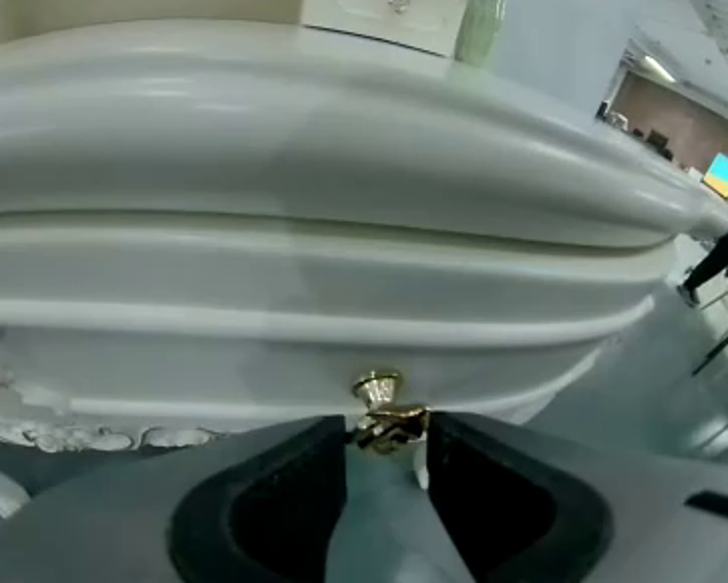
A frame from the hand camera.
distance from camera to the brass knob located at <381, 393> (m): 0.10
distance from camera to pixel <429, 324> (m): 0.09
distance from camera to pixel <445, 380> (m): 0.11
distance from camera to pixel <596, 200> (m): 0.07
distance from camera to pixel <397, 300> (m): 0.09
